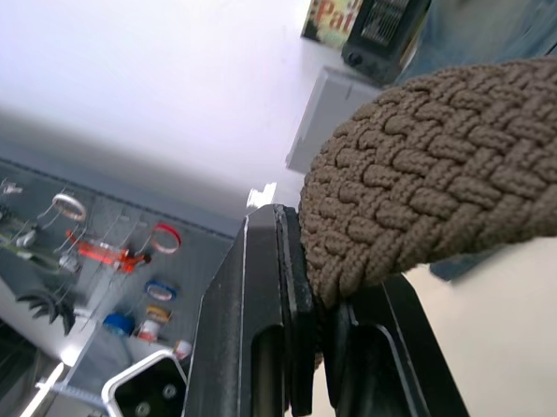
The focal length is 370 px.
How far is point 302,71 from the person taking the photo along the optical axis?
70.8 centimetres

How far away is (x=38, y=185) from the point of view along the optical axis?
39.81 inches

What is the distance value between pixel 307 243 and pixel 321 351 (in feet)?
0.066

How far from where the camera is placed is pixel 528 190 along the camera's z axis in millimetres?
54

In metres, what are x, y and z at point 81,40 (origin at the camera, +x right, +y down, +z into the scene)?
(-0.424, -0.362, 0.772)

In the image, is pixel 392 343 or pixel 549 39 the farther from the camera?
pixel 549 39

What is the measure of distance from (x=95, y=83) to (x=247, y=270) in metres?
0.926

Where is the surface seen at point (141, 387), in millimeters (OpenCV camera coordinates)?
(-82, 107, 219)

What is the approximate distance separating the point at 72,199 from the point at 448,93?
3.791 feet

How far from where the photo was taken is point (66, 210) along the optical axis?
1086 mm

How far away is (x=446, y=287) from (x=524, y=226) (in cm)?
26.4

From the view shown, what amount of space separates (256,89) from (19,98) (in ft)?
2.041

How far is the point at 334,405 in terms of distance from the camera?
0.067 metres

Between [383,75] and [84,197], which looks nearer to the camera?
[383,75]

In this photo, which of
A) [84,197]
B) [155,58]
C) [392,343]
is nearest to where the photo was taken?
[392,343]

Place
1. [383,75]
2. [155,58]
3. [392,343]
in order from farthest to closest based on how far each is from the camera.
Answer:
1. [155,58]
2. [383,75]
3. [392,343]

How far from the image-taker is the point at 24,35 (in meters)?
0.789

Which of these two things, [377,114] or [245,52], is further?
[245,52]

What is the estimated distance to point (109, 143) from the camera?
95.2 centimetres

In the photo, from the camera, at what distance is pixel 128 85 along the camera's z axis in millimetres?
820

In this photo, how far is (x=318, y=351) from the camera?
0.220ft

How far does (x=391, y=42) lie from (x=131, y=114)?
2.030 feet

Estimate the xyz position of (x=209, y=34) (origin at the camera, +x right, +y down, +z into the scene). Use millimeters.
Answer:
(-134, -340, 700)
